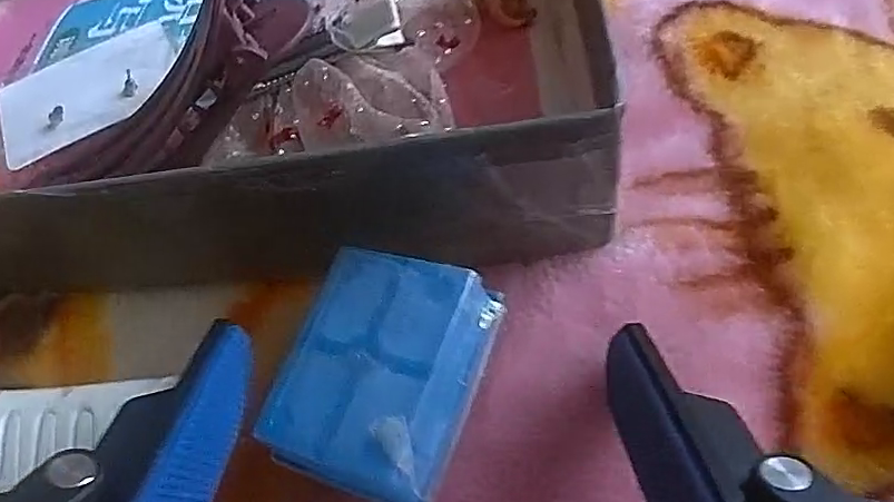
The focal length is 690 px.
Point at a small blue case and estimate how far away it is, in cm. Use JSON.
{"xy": [380, 392], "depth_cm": 10.9}
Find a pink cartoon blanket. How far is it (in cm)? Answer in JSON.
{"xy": [881, 158], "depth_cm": 14.2}
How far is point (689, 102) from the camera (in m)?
0.168
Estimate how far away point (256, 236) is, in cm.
13.9
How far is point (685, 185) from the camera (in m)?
0.151
